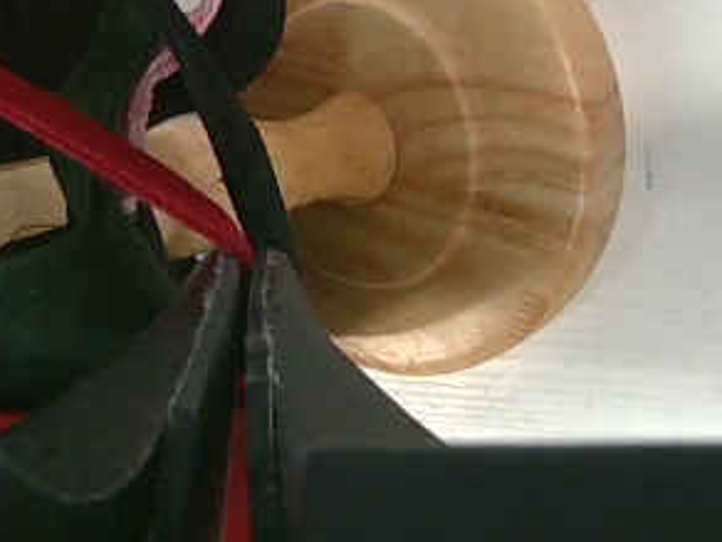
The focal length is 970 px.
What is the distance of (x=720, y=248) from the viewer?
268 millimetres

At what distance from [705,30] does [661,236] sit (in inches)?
2.28

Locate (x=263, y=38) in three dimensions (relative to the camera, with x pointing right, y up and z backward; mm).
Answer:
(-24, 57, -230)

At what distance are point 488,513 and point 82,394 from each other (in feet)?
0.21

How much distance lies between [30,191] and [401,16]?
0.14 m

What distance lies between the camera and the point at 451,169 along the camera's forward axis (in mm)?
284

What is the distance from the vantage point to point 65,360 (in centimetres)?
16.1

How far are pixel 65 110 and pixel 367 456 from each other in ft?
0.42

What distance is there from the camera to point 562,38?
0.850 feet

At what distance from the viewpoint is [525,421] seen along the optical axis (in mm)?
323

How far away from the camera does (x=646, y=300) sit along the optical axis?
0.935ft

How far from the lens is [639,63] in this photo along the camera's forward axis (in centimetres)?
26.6

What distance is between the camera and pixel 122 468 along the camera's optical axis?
0.07 metres

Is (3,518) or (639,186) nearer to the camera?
(3,518)

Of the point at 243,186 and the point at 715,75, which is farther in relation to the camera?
the point at 715,75

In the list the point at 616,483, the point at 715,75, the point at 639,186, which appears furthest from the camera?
the point at 639,186

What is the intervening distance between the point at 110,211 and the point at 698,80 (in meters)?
0.17

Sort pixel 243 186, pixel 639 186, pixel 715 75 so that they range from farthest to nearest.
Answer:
pixel 639 186
pixel 715 75
pixel 243 186

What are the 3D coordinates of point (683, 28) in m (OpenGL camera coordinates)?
(0.085, 0.064, -0.256)

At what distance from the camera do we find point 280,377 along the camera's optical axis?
95 millimetres

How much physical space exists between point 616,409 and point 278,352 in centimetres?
22.0

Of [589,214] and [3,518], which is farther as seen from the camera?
[589,214]

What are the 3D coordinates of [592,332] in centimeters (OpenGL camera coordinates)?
(6.8, -1.8, -29.9)
